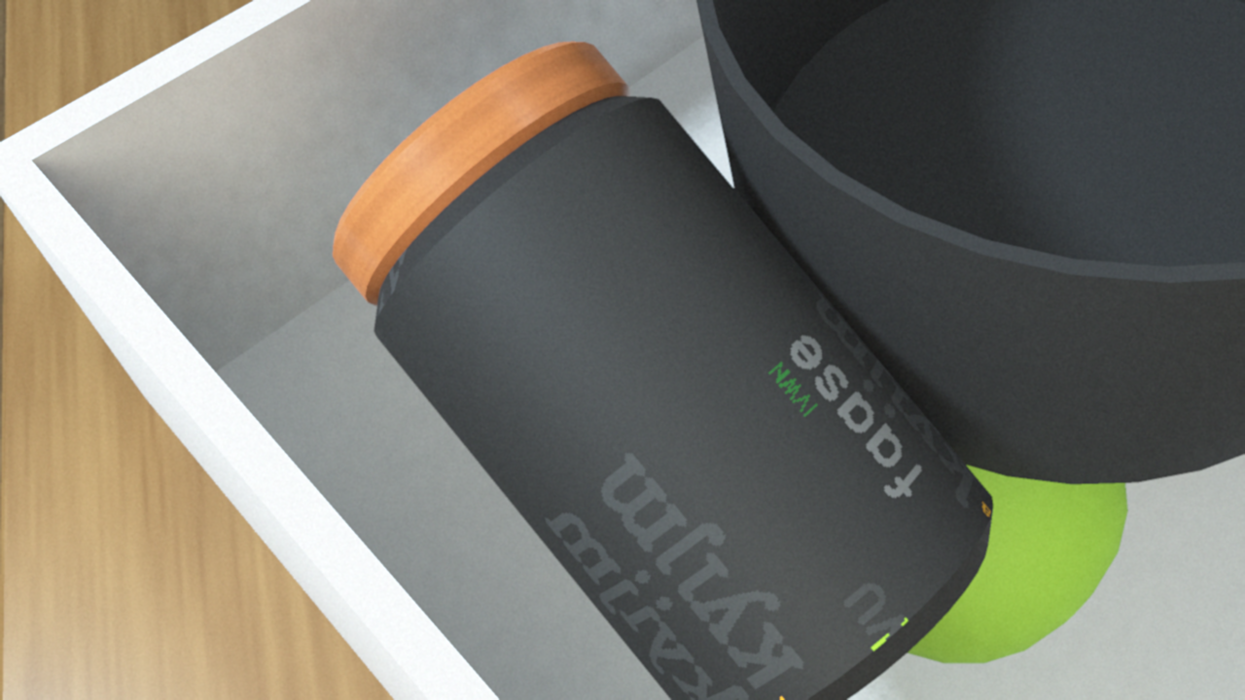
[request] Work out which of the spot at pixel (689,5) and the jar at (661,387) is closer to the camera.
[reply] The jar at (661,387)
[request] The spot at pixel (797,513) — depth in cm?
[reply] About 21 centimeters
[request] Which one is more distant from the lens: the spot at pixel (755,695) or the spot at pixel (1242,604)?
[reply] The spot at pixel (1242,604)
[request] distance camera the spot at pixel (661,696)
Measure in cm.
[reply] About 33 centimeters
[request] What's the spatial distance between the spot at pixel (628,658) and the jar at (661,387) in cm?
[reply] About 15 centimeters
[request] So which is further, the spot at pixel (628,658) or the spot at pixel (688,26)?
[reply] The spot at pixel (688,26)
